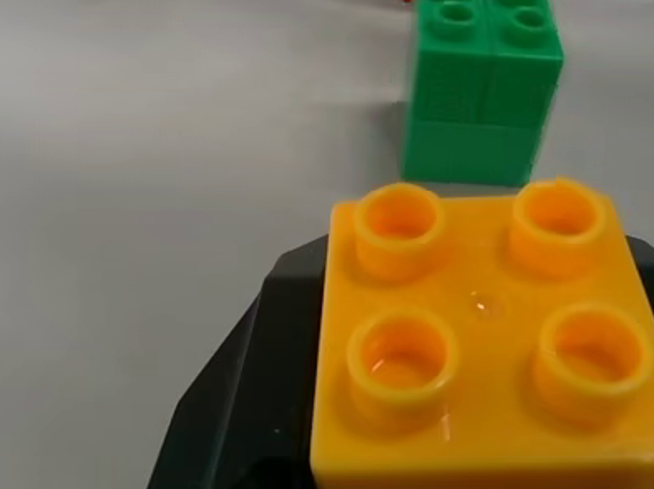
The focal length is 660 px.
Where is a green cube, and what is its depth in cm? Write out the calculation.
Location: (523, 38)
Endpoints: (492, 49), (561, 51)
Size in the image = sqrt((561 - 492)^2 + (51 - 49)^2) = 69 px
Physical size ≈ 1.5 cm
Distance from the camera = focal length * physical size / size in the image = 660 * 1.5 / 69 = 14.3 cm
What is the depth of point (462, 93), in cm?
14.0
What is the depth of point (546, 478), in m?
0.057
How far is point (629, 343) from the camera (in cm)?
6.1
